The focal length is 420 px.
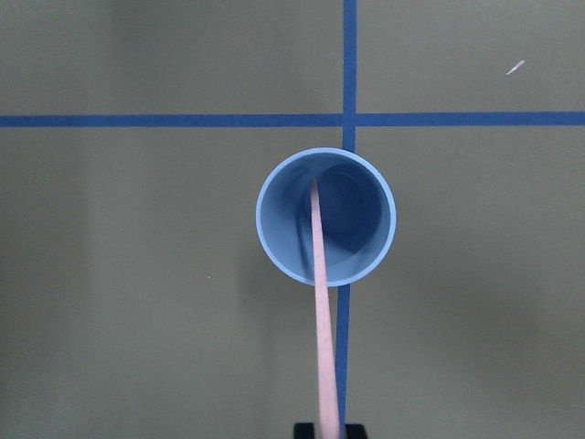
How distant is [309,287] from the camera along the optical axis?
35.6 cm

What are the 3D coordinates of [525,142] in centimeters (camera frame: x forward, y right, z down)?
(31.6, 17.3, -5.7)

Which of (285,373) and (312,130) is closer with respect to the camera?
(312,130)

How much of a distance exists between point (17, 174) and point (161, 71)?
0.17 metres

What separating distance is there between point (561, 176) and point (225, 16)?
0.29m

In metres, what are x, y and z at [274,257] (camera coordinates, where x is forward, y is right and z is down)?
(0.246, -0.011, 0.023)

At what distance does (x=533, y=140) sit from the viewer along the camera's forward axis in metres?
0.32

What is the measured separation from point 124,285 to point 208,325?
0.09m

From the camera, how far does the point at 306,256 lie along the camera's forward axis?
28.1cm

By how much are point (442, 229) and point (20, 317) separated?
0.40 metres

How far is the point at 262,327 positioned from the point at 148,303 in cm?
10.7

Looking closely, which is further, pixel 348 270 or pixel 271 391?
pixel 271 391

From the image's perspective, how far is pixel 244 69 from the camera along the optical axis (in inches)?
13.46

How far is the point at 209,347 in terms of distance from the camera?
0.38 metres

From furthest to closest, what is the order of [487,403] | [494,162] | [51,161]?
[51,161] > [487,403] > [494,162]

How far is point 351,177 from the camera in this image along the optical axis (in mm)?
331

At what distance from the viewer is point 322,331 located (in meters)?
0.18

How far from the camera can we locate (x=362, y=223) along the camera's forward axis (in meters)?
0.33

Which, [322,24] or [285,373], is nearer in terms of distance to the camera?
[322,24]

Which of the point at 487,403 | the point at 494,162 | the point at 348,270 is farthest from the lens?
the point at 487,403

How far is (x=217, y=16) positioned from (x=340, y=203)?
0.18m

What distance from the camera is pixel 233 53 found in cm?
34.2

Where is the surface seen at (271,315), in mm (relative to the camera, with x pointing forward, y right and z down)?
(364, -19, 83)
